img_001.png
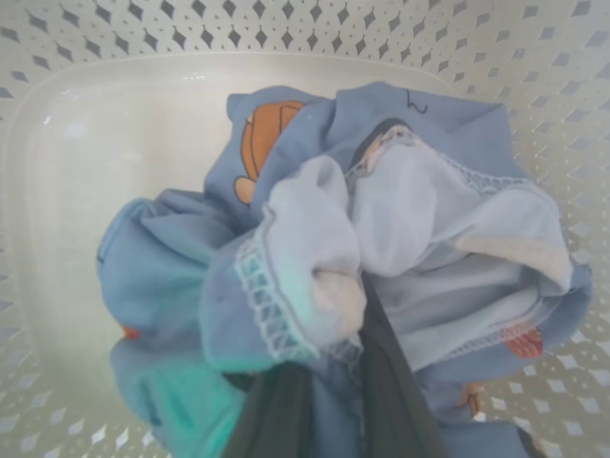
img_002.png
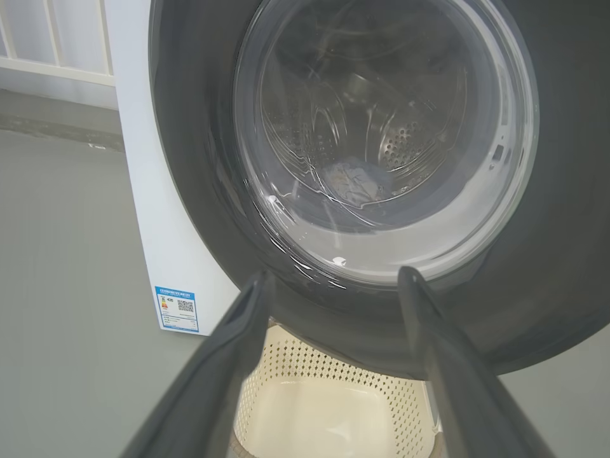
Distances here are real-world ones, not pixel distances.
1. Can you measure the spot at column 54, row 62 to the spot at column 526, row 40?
They're about 47.7 in apart.
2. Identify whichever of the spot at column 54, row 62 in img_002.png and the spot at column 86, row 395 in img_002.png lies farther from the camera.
The spot at column 54, row 62 in img_002.png is farther.
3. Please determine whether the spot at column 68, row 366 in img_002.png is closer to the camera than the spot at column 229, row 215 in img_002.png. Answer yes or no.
no
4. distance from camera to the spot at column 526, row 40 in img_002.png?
Maybe 9.9 in.
